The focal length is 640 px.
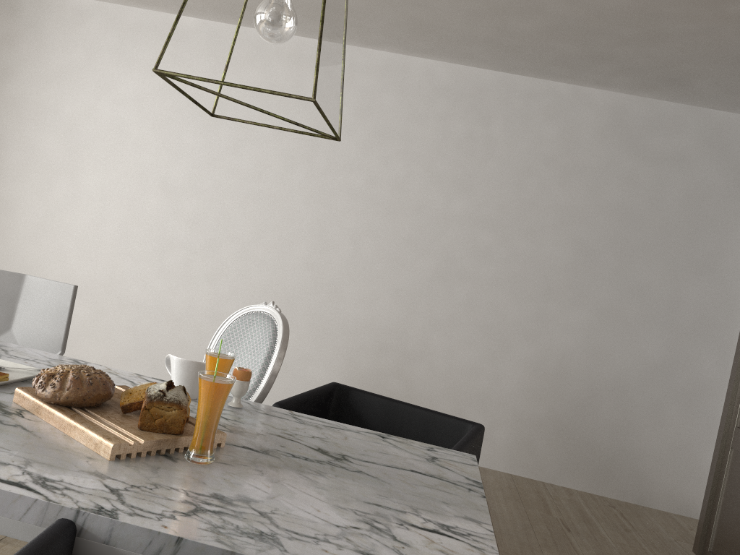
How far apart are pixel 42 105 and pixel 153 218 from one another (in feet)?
3.53

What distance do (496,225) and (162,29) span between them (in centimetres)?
249

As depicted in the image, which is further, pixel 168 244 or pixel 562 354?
pixel 168 244

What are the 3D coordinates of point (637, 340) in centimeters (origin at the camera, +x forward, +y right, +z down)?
(380, 159, 37)

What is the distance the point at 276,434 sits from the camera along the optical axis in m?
1.48

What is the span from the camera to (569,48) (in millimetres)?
3365

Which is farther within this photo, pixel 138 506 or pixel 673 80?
pixel 673 80

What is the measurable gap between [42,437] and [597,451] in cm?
338

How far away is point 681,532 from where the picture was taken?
3415 millimetres

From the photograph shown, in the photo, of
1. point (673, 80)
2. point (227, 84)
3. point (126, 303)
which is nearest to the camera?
point (227, 84)

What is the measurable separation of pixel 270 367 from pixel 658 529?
251 centimetres

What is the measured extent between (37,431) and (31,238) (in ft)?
11.4

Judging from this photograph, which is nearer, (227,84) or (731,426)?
(227,84)

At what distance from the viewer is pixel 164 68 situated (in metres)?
4.13

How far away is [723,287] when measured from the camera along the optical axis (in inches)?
148

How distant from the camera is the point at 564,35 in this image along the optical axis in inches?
126

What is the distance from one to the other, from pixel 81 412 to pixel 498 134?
3193mm

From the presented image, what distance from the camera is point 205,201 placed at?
4.09 metres

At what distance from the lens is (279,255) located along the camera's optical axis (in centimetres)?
403

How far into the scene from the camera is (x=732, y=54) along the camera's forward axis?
3.03 meters

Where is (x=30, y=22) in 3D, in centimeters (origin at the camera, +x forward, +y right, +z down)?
(424, -224, -168)

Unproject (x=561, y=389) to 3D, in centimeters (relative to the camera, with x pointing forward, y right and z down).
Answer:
(383, 115, 67)

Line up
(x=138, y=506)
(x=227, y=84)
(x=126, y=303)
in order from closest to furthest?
(x=138, y=506), (x=227, y=84), (x=126, y=303)
